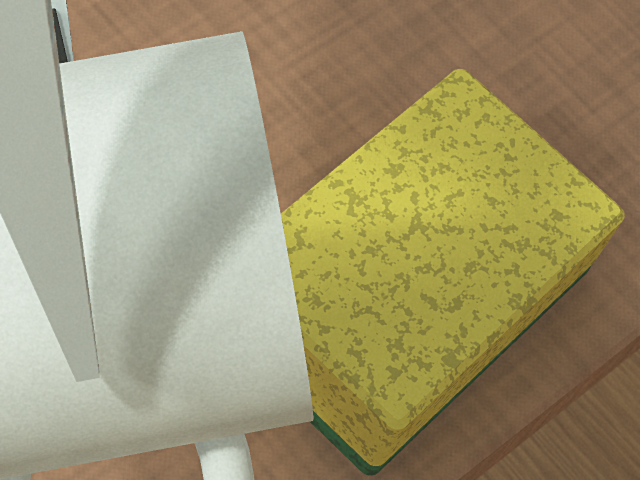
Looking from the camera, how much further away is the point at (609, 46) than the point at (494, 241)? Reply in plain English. Depth difference is 8.7 centimetres.
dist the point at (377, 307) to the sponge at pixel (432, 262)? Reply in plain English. I get 2.2 centimetres.
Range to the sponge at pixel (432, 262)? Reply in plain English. It's roughly 51.6 centimetres from the lens.
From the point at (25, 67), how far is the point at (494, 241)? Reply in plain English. That's roughly 27.0 centimetres.
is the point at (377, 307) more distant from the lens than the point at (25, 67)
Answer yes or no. Yes
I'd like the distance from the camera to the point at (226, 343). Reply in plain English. Roughly 33.8 centimetres from the viewpoint.
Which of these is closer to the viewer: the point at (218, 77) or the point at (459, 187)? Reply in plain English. That would be the point at (218, 77).
